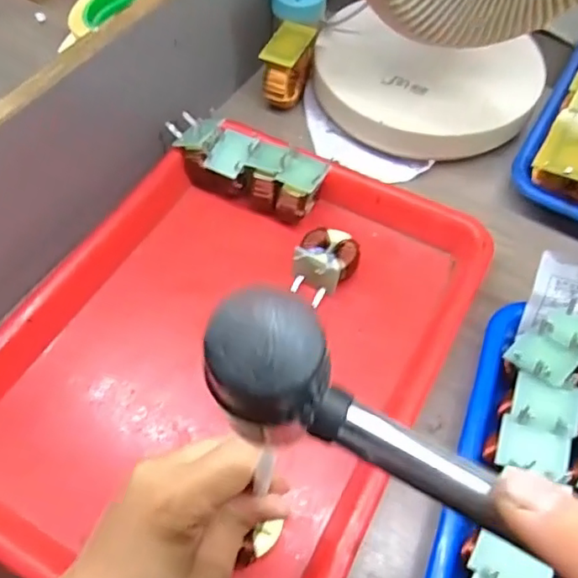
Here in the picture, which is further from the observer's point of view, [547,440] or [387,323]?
[387,323]

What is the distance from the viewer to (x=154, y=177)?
43.4cm

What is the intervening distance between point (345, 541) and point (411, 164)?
0.307m

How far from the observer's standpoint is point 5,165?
341 millimetres

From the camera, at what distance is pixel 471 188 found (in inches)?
18.31

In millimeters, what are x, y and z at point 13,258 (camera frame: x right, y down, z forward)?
(-183, -20, 383)

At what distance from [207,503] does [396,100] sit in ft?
1.158

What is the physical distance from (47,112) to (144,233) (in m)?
0.105

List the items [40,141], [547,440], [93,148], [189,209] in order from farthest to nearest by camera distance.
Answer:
[189,209] → [93,148] → [40,141] → [547,440]

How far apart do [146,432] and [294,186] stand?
194 mm

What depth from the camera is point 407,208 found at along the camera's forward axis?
1.423ft

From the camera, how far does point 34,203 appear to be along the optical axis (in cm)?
37.6

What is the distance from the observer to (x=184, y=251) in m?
0.420

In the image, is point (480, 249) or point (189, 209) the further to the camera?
point (189, 209)

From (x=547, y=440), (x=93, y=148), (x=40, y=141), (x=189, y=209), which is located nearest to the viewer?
(x=547, y=440)

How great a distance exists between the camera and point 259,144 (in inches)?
16.89

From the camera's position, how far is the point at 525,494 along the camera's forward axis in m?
0.130

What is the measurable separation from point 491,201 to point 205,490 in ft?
1.088

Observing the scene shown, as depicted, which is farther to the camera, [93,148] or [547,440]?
[93,148]

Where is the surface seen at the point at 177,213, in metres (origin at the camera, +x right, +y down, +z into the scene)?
(-0.085, -0.057, 0.441)

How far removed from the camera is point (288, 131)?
52.0 centimetres

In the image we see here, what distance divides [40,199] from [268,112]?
22.9cm

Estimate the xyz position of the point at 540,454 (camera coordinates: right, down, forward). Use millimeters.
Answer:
(134, 88, 308)
